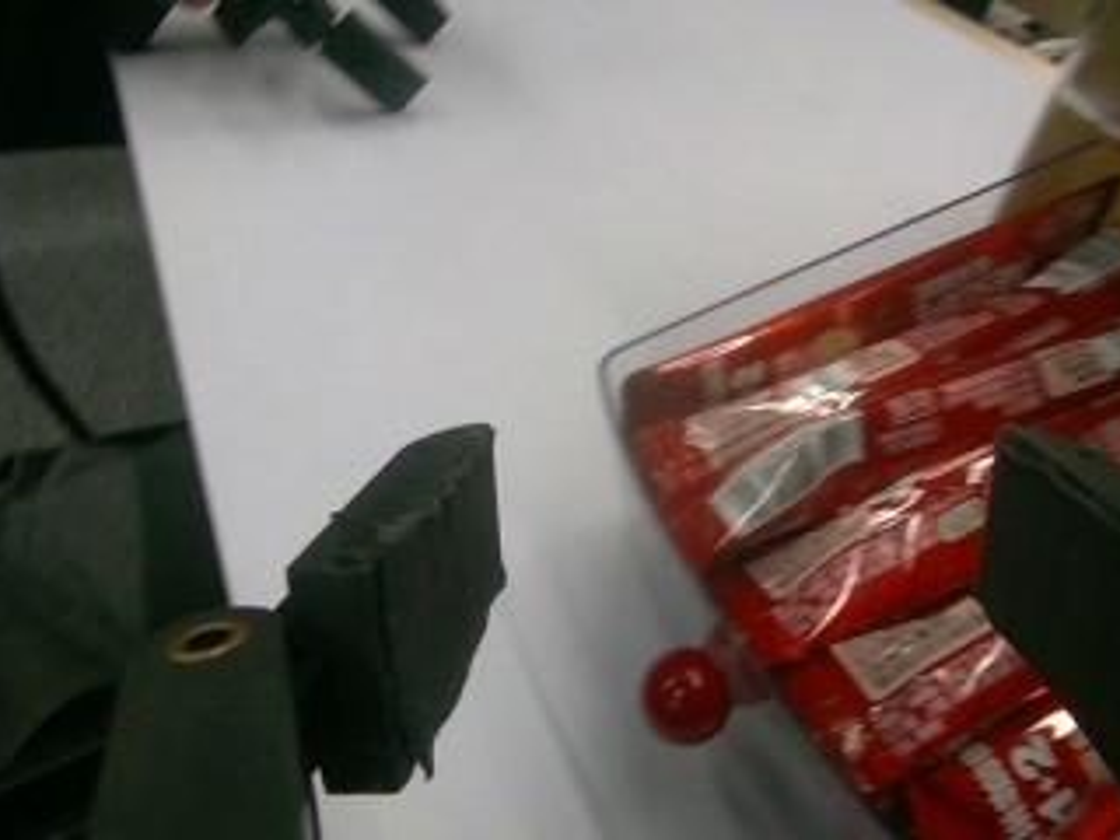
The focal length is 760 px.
How wide is the small red knob @ column 684, row 691, for grasping purposes?
Answer: 1.6 cm
the packet @ column 915, row 292, width
Answer: 1.4 cm
